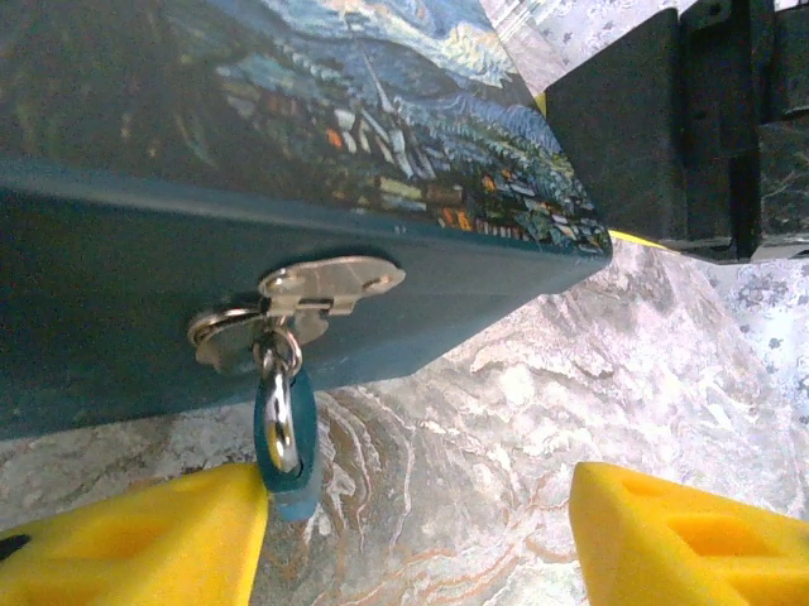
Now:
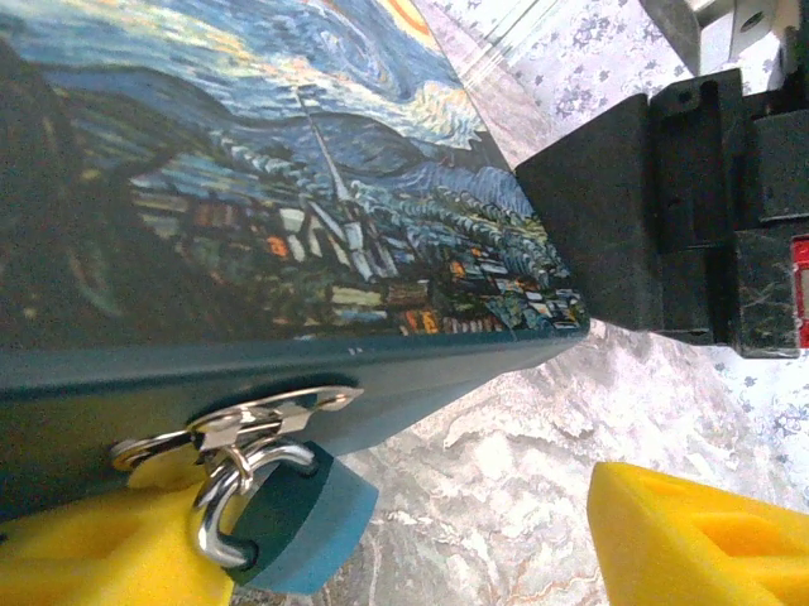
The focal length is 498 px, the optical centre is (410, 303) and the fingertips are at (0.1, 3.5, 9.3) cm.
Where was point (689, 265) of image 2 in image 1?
[714, 178]
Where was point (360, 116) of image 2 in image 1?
[400, 45]
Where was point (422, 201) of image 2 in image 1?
[457, 123]
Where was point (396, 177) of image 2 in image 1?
[433, 100]
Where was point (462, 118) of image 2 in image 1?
[493, 58]
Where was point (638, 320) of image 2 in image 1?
[662, 229]
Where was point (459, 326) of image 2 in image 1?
[490, 229]
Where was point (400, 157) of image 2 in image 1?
[436, 84]
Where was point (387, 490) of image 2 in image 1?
[419, 402]
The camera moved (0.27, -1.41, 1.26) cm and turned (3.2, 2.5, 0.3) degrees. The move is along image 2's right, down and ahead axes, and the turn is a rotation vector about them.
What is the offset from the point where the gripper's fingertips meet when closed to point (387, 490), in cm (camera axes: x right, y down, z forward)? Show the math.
In image 1: (419, 402)
Lens distortion: small
Corrected for the turn = (419, 402) rotated by (-3.2, -2.5, -0.3) degrees = (398, 431)
Disparity in y = 431 - 490 = -59 px
Pixels from centre = 431 - 303 = 128 px
Depth = (focal length · move down - pixels from centre · move ahead) / disparity = (498 · (-1.41) - 128 · 1.26) / (-59) = (-702.18 - 161.28) / (-59) = -863.46 / (-59) = 14.6 cm
Right of the camera = (x - centre x) · depth / focal length = (387 - 410) · 14.6 / 498 = -0.7 cm
Down from the camera = (y - centre y) · depth / focal length = (490 - 303) · 14.6 / 498 = 5.5 cm
From the fingertips = (right, down, depth) - fingertips = (-0.7, 5.5, 14.6) - (0.1, 3.5, 9.3) = (-0.8, 2.0, 5.3) cm
Is that point where the fingertips would close? no
